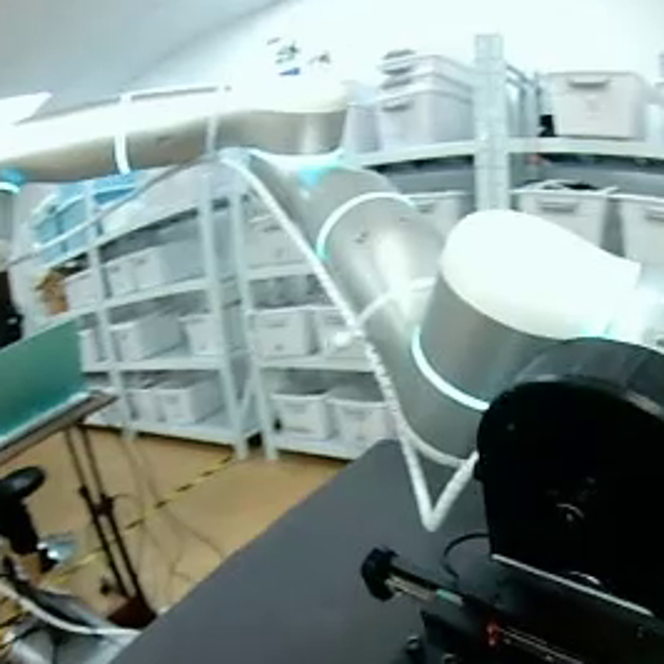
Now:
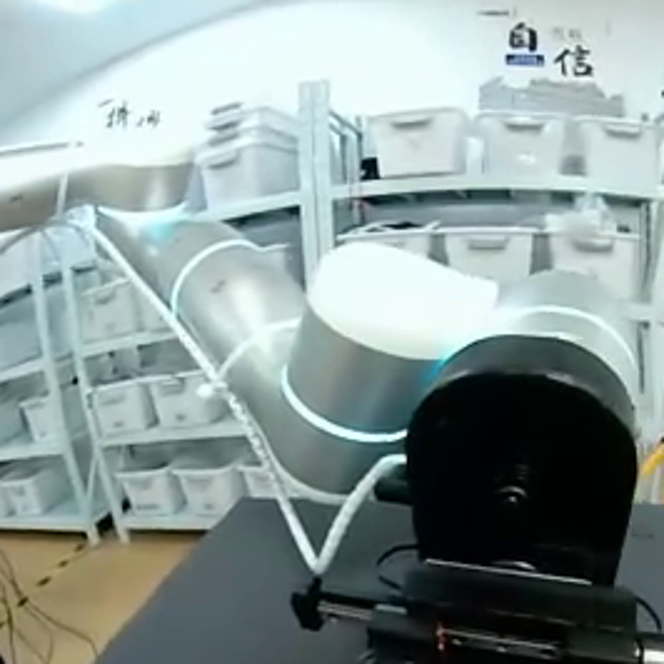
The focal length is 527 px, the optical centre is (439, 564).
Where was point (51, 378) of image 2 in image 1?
[213, 297]
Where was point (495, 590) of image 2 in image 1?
[550, 599]
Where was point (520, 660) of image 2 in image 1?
out of view
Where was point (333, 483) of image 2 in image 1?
[455, 445]
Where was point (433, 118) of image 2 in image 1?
[610, 81]
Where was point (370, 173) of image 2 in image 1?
[548, 130]
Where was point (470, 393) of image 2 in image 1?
[542, 399]
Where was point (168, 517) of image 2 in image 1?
[318, 443]
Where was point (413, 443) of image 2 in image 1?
[484, 441]
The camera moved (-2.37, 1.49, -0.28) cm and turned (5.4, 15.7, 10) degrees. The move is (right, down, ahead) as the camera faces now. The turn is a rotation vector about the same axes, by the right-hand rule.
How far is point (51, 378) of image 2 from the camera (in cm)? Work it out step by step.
Match in image 1: (213, 297)
Lens distortion: too large to triangulate
Depth: about 174.5 cm
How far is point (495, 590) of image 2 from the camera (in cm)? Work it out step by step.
Match in image 1: (550, 599)
Lens distortion: small
Corrected for the turn = (550, 599) rotated by (-5.4, -15.7, -10) degrees = (414, 641)
Parallax in x = 414 - 495 = -81 px
Pixels from centre = 414 - 439 = -25 px
Depth = (focal length * move right - pixels from centre * move ahead) / parallax = (527 * (-2.37) - (-25) * (-0.28)) / (-81) = (-1248.99 - 7) / (-81) = -1255.99 / (-81) = 15.5 cm
